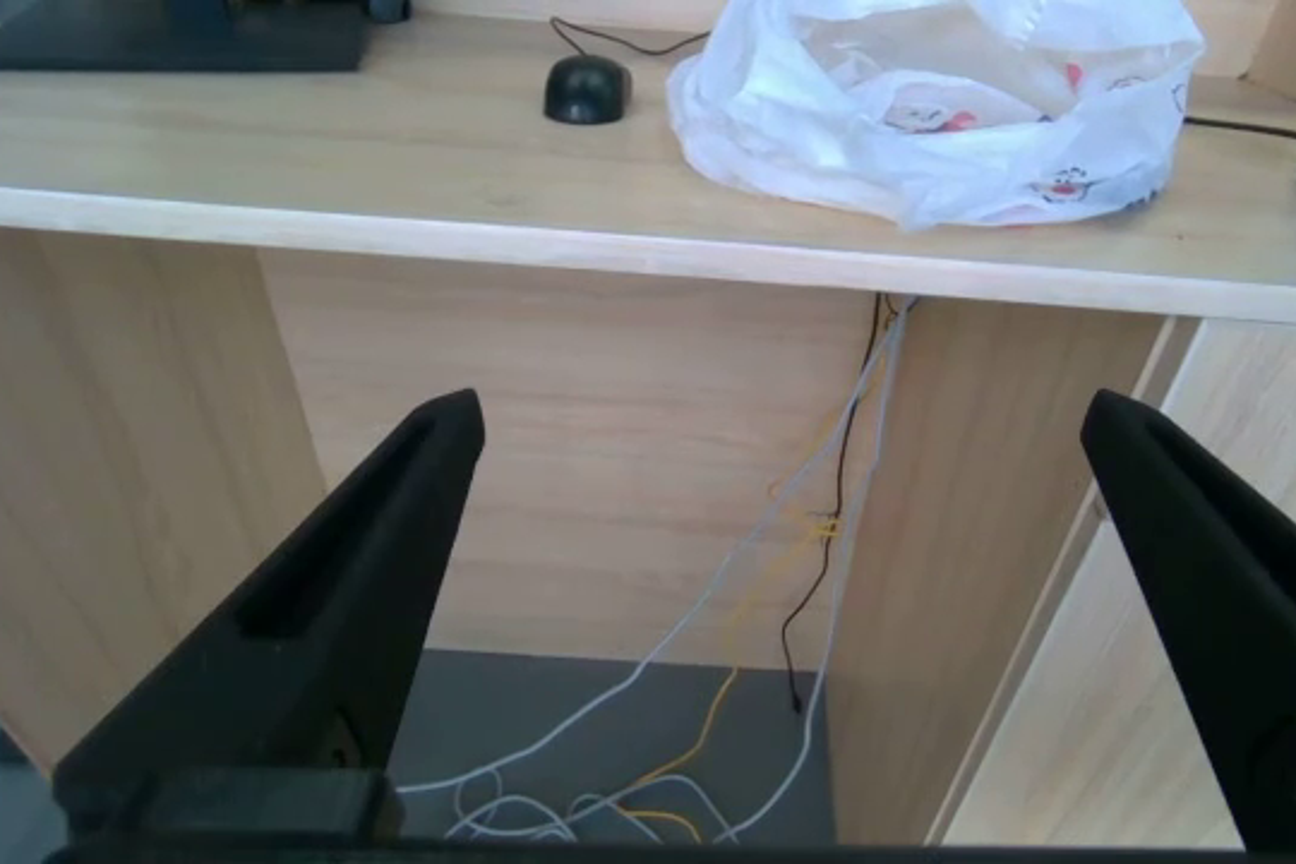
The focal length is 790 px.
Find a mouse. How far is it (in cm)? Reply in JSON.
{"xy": [591, 80], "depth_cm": 49.7}
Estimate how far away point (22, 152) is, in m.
0.406
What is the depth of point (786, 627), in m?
1.209
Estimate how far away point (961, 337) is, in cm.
69.4
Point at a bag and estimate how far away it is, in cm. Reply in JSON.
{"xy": [927, 111], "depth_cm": 50.1}
